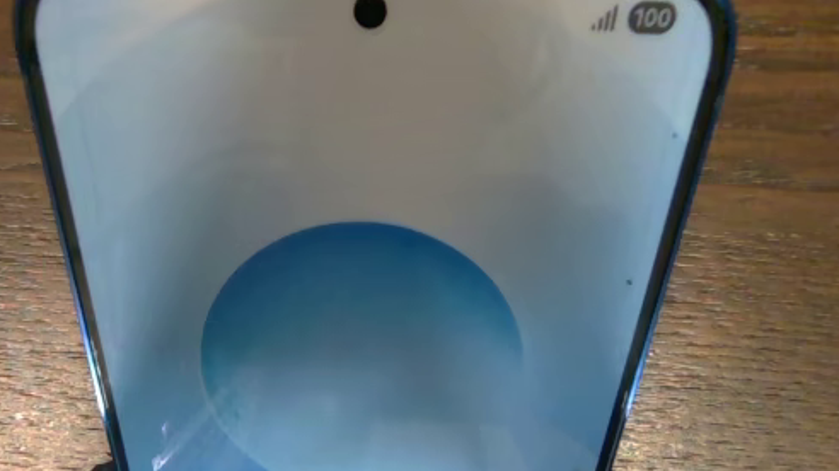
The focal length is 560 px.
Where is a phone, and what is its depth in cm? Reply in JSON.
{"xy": [372, 174], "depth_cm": 6.2}
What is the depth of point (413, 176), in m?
0.061
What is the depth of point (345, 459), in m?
0.078
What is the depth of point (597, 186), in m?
0.062
